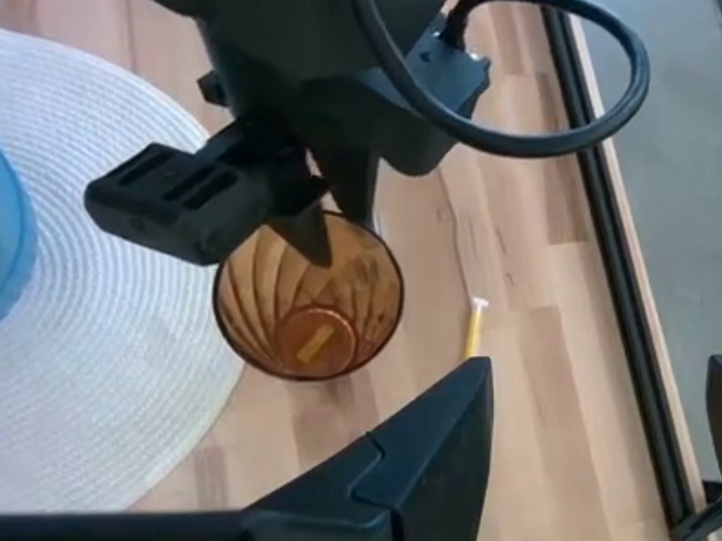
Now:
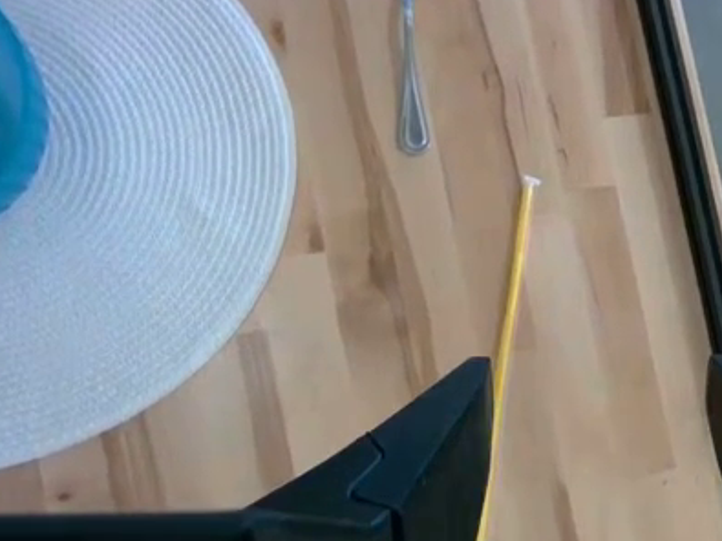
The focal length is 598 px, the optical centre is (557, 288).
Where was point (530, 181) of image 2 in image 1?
[479, 303]
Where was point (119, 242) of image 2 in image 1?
[88, 363]
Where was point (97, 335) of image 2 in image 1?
[55, 454]
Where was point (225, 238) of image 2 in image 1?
[191, 358]
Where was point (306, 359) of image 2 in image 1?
[260, 474]
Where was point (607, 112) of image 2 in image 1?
[550, 240]
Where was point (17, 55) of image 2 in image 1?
[17, 200]
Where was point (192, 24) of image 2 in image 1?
hidden
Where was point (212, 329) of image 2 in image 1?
[171, 446]
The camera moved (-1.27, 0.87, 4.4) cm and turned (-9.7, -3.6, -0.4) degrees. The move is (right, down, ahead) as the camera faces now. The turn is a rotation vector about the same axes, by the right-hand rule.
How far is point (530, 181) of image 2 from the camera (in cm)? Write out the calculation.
Match in image 1: (479, 303)
Lens distortion: small
Corrected for the turn = (479, 303) rotated by (9.7, 3.6, 0.4) degrees = (517, 201)
Parallax in y = 201 - 181 = 20 px
Pixels from centre = 201 - 288 = -87 px
Depth = (focal length * move down - pixels from centre * move ahead) / parallax = (598 * 0.87 - (-87) * 4.4) / 20 = (520.26 - (-382.8)) / 20 = 903.06 / 20 = 45.2 cm
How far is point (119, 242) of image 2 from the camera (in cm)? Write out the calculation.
Match in image 1: (88, 363)
Lens distortion: small
Corrected for the turn = (88, 363) rotated by (9.7, 3.6, 0.4) degrees = (148, 257)
Parallax in x = 148 - 119 = 29 px
Pixels from centre = 148 - 557 = -409 px
Depth = (focal length * move right - pixels from centre * move ahead) / parallax = (598 * (-1.27) - (-409) * 4.4) / 29 = (-759.46 - (-1799.6)) / 29 = 1040.14 / 29 = 35.9 cm
